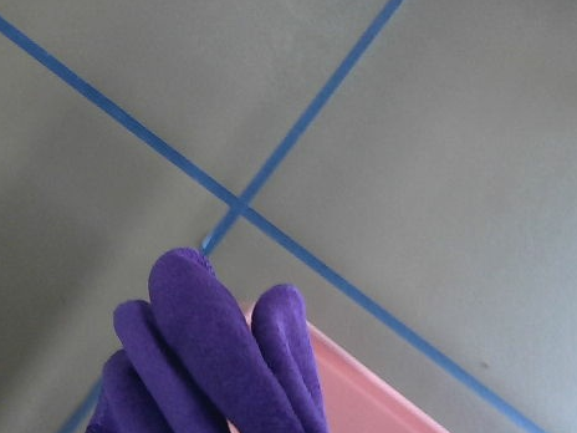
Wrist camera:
How long would a straight line from pixel (x=460, y=10) to pixel (x=498, y=86) be? Give it in cm. A rough figure will do. Tell me briefly. Answer: ~8 cm
More than 90 cm between the camera and pixel (x=450, y=380)? True or false? Answer: False
how far away is pixel (x=185, y=123) from the camera in this shot
Give it in cm. A rough figure will do. Tell me briefly. Answer: Roughly 45 cm from the viewpoint.
From the camera, how far is pixel (x=397, y=212)? Give it in cm. A rough figure will do. Answer in a sentence. Answer: It's roughly 49 cm from the lens.
Where along the depth axis is pixel (x=561, y=387), counting from the camera? Give it in cm. A rough figure will do. Tell me briefly. Answer: Maybe 53 cm.
Along the viewing direction, how far away is pixel (x=355, y=183)? Give it in cm. A rough figure will do. Answer in a sentence. Answer: The depth is 49 cm.
What's the distance from my viewpoint to pixel (x=498, y=86)? Give it in cm. A rough figure will do. Tell me briefly. Answer: Roughly 52 cm from the viewpoint.
Distance of pixel (x=460, y=10) from the lens? Give it in cm. A rough figure will do. Tell me briefly. Answer: Somewhere near 52 cm.
